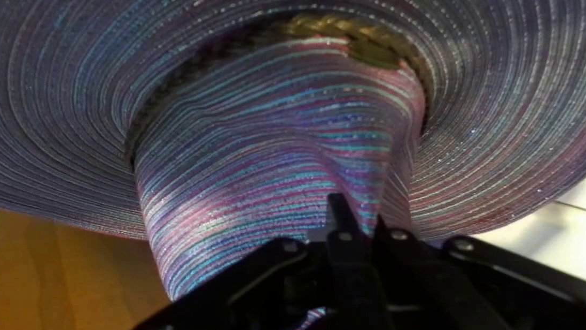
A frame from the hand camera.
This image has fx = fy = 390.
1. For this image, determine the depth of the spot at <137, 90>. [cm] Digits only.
19.8
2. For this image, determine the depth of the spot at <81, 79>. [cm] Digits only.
19.1
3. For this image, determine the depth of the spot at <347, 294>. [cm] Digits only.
9.2
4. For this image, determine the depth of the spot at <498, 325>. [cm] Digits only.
8.0
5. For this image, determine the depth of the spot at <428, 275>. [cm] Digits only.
10.0
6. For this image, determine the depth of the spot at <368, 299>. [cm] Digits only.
9.1
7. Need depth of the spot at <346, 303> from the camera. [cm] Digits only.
8.9
